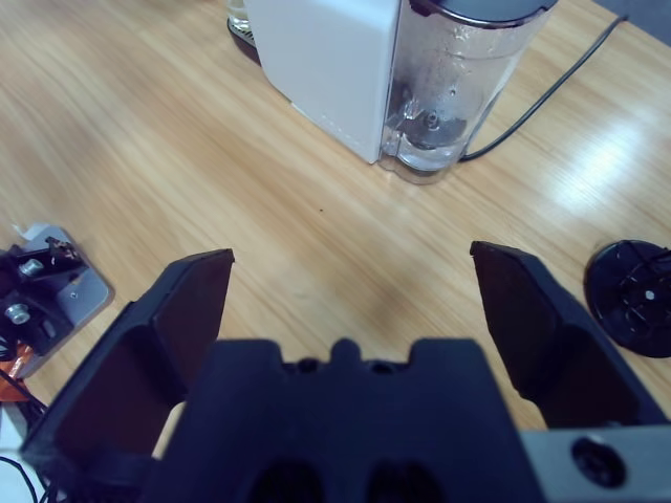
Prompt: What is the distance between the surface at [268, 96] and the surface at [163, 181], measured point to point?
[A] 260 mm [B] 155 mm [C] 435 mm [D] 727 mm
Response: [B] 155 mm

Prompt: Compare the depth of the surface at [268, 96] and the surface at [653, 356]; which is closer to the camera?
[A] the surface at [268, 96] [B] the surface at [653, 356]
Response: [B] the surface at [653, 356]

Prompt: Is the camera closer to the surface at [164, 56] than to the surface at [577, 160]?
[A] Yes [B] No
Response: [B] No

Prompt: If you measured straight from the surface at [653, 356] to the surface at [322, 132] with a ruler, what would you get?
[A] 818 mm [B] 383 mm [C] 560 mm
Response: [B] 383 mm

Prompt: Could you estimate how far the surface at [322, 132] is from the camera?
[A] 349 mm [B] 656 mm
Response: [A] 349 mm

